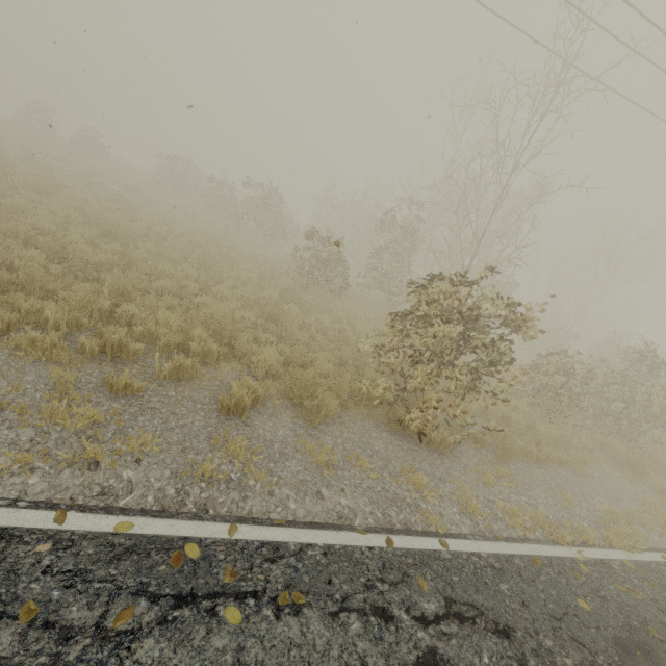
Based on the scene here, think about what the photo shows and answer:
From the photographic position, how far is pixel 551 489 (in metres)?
6.64

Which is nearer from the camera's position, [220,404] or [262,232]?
[220,404]

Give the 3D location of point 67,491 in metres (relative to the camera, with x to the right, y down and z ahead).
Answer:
(-2.41, 1.44, 3.02)

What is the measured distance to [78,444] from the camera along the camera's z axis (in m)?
3.54

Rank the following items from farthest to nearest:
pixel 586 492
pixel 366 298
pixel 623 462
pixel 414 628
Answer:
1. pixel 366 298
2. pixel 623 462
3. pixel 586 492
4. pixel 414 628

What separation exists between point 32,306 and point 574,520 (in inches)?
383

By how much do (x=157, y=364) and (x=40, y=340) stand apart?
4.95 feet

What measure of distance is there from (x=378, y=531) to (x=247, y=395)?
8.33 ft

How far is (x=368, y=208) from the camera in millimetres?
26750

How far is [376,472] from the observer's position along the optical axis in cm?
502

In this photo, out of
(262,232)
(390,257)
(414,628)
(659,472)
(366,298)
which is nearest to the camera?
(414,628)

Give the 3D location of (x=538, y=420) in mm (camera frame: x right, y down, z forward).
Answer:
(5540, 2370, 8977)

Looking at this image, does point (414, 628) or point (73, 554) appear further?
point (414, 628)

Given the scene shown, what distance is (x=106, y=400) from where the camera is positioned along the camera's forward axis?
4.26 meters

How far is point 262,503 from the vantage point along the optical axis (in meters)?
3.71

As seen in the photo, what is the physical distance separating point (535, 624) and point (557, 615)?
1.44 feet

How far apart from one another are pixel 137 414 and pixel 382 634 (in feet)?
11.7

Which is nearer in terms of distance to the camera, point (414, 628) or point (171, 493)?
point (414, 628)

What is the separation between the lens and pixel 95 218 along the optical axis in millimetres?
10422

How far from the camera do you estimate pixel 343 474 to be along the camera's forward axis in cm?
472

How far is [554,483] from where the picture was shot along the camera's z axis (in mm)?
6934

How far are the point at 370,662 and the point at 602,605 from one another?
135 inches

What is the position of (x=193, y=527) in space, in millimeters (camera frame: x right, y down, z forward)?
(-1284, 1780, 3055)
